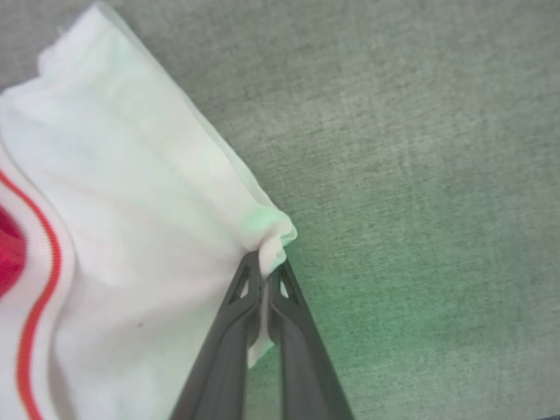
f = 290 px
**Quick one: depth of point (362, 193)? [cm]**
8.5 cm.

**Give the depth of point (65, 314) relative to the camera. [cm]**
8.9 cm.

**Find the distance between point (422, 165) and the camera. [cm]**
8.4 cm.

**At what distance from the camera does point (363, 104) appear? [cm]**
8.2 cm.

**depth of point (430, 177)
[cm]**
8.4 cm.

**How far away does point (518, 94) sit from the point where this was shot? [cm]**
8.1 cm.

